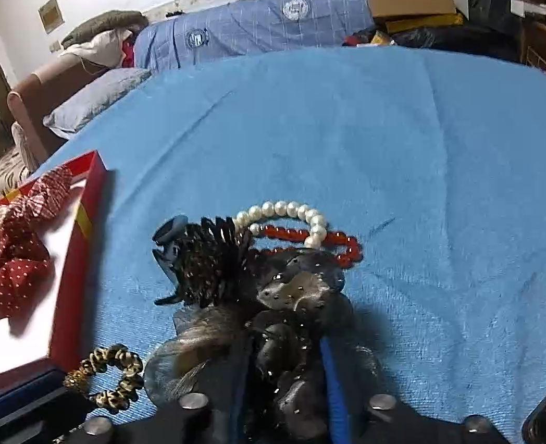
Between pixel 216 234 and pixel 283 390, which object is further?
pixel 216 234

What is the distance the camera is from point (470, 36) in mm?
908

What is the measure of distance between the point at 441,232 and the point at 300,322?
0.126m

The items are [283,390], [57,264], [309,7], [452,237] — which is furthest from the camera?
[309,7]

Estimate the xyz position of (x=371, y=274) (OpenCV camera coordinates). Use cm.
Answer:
(5.5, 2.9, 17.2)

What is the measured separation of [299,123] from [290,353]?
267 mm

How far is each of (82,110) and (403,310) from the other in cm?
172.9

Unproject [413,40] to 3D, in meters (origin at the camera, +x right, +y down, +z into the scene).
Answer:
(0.505, -0.687, 0.968)

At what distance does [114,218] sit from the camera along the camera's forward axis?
0.865 ft

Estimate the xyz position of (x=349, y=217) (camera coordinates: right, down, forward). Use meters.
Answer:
(0.051, -0.004, 0.208)

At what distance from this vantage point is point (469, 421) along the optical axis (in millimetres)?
54

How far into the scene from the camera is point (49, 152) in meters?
1.486

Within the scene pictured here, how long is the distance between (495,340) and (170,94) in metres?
0.560

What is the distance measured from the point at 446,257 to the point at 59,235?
12.71 inches

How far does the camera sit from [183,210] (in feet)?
0.820

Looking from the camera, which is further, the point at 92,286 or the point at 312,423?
the point at 92,286

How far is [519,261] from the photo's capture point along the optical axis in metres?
0.154

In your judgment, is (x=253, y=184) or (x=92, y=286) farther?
(x=253, y=184)

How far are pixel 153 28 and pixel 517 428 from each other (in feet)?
7.416

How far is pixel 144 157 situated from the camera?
1.118 ft

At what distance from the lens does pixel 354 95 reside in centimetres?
35.8

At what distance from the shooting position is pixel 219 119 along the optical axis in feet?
1.214

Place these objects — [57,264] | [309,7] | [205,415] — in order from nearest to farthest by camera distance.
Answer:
[205,415] < [57,264] < [309,7]
